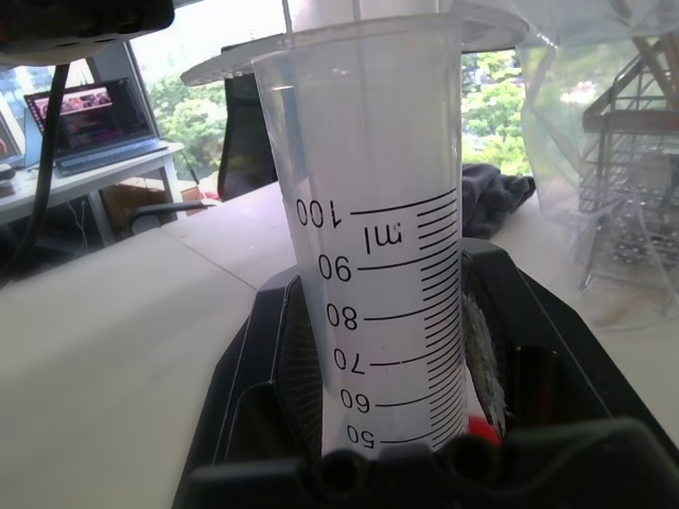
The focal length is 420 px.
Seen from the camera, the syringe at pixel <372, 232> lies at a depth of 72 mm.
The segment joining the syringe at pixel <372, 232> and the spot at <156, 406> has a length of 246 mm.
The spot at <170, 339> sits 324 mm from the camera.
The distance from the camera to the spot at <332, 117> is 68 mm.
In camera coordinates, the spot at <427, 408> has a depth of 87 mm.
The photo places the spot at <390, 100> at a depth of 67 mm.
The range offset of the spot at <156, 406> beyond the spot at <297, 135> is 192 mm.
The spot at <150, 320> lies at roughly 350 mm from the camera.
